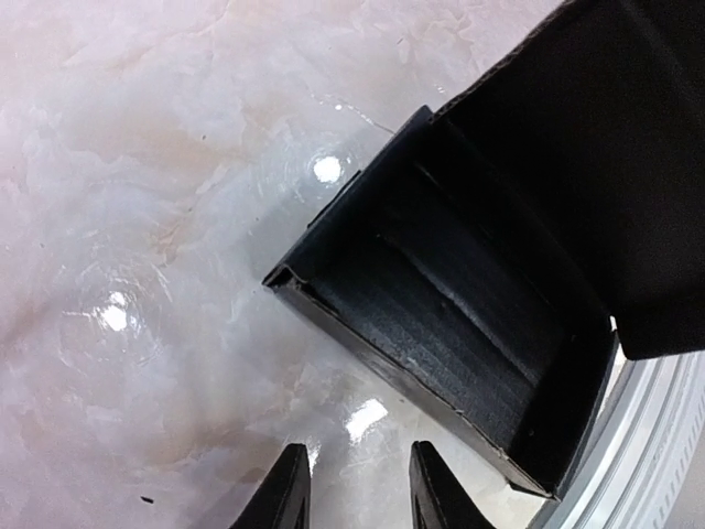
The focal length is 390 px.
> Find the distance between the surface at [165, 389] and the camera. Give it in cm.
9.9 cm
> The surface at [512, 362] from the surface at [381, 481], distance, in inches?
2.8 in
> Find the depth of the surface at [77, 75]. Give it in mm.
105 mm
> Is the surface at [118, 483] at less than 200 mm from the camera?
yes
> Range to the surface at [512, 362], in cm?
14.6 cm
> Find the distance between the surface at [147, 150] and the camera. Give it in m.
0.112 m
